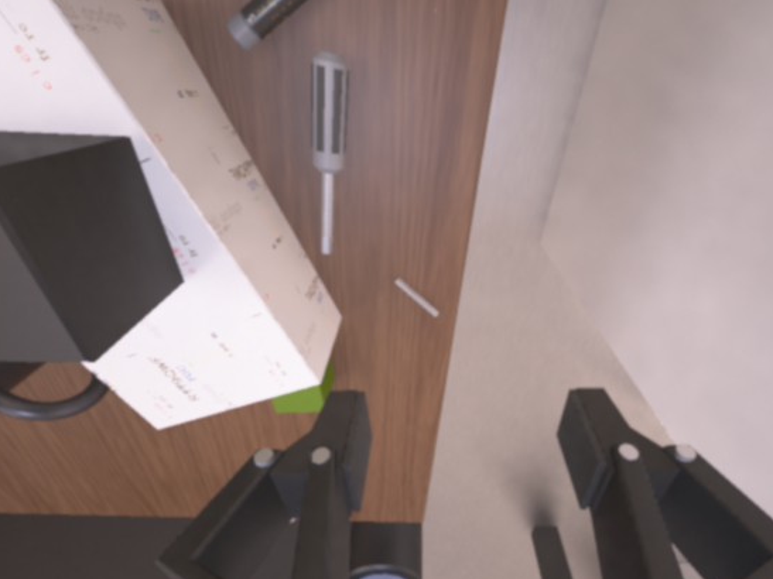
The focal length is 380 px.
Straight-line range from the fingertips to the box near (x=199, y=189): 5.1 inches.
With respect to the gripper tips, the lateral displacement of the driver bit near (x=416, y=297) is 0.9 inches left.
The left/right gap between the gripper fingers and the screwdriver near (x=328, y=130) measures 2.3 inches left.
